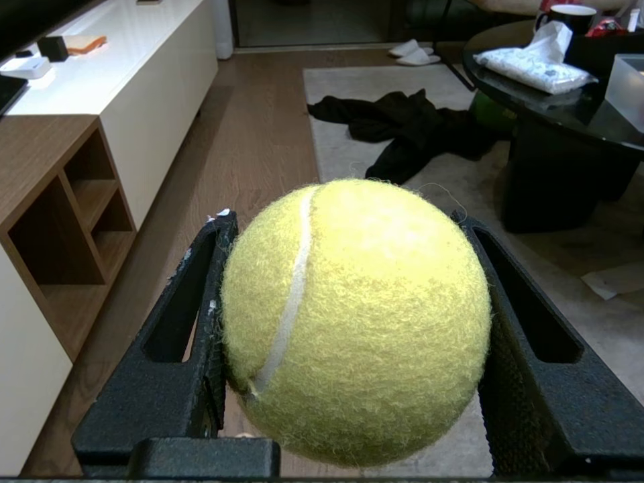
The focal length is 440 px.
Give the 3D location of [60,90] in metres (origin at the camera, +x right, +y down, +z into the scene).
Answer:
(-0.549, -0.316, 0.901)

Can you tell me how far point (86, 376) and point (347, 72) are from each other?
1807 millimetres

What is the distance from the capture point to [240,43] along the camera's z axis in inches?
97.51

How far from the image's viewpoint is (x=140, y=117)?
1026 mm

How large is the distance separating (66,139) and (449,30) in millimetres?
2312

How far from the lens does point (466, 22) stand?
2442mm

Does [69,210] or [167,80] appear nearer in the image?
[69,210]

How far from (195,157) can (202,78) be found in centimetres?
32.1

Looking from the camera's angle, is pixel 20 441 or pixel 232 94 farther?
pixel 232 94

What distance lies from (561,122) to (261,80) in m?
1.563

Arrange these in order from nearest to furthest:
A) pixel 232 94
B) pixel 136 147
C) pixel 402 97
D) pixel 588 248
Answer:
pixel 136 147 → pixel 588 248 → pixel 402 97 → pixel 232 94

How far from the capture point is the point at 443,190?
4.438 feet

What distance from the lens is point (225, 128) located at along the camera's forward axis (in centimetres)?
167.6

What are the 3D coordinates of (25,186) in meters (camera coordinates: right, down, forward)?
(-0.436, -0.080, 0.627)

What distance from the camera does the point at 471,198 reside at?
4.346 ft

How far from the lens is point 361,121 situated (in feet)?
5.397

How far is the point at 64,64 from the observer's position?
3.364ft
